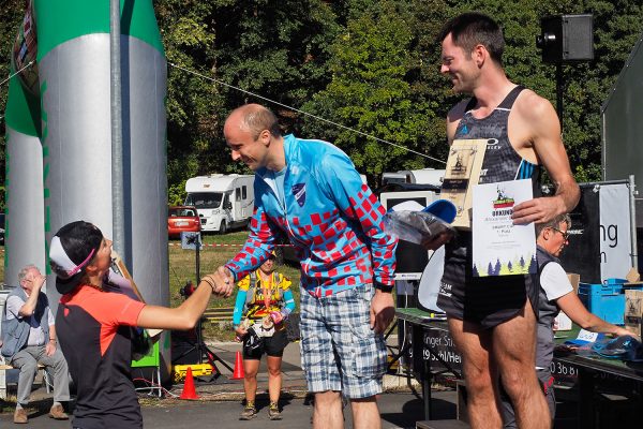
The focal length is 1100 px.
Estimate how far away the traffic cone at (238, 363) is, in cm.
1365.6
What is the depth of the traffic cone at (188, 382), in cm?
1225.0
